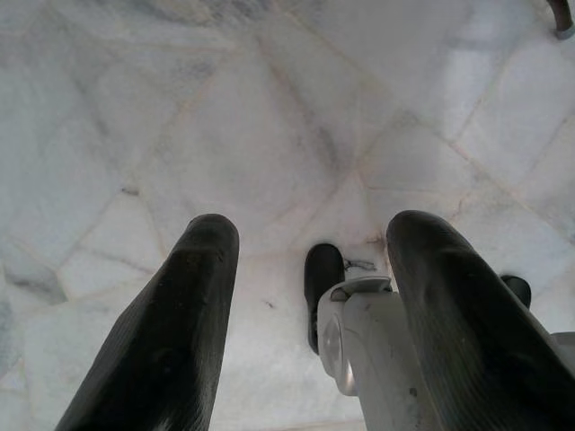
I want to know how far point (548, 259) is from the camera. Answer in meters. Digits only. 0.656
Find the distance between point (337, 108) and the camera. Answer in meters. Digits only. 0.651
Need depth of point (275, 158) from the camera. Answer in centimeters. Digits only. 65.0
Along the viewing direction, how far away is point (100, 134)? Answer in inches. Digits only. 25.7
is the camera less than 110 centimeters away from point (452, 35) Yep.
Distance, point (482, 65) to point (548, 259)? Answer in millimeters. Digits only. 369
